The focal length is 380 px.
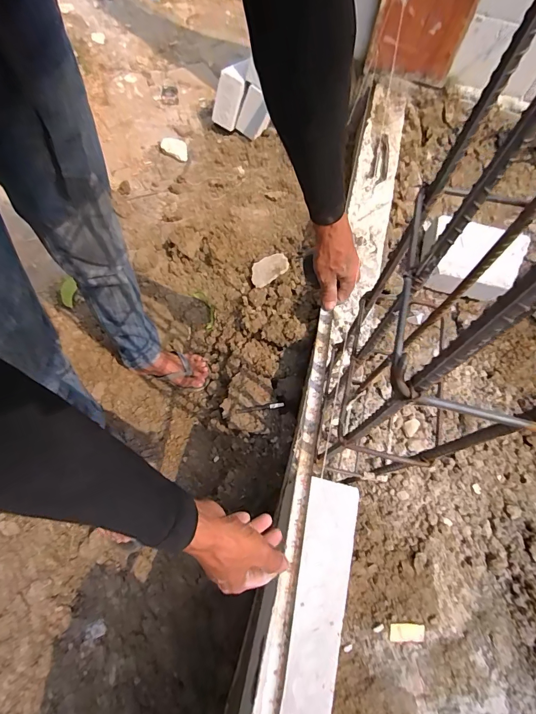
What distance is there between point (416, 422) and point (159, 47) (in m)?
1.948

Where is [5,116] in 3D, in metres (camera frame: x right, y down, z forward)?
(-0.311, -0.285, 0.446)

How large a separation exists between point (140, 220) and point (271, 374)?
0.803m

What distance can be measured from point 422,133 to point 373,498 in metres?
1.228

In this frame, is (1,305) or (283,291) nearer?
(1,305)

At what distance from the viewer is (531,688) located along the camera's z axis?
67.5 centimetres

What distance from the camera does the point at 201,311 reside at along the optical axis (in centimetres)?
114.1

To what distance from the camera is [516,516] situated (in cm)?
88.1

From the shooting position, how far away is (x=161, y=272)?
123.1 cm

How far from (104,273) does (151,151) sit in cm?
99.8

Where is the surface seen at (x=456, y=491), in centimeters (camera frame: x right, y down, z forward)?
(41.2, 29.5, 82.1)

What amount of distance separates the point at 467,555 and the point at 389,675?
284 millimetres

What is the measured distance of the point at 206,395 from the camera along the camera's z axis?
1.023m

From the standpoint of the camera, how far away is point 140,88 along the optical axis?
1.587 metres

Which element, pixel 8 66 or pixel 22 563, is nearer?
pixel 8 66

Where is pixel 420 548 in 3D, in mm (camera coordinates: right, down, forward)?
(302, 379, 746)

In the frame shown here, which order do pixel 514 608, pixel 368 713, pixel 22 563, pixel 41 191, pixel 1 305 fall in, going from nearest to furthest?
pixel 1 305, pixel 41 191, pixel 368 713, pixel 514 608, pixel 22 563

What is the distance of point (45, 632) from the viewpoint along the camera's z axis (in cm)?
77.1

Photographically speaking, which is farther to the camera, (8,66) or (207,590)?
(207,590)

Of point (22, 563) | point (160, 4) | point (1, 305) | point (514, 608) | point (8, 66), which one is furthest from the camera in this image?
point (160, 4)

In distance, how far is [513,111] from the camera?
1237mm

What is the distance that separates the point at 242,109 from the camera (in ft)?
4.762

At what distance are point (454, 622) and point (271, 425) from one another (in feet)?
1.717
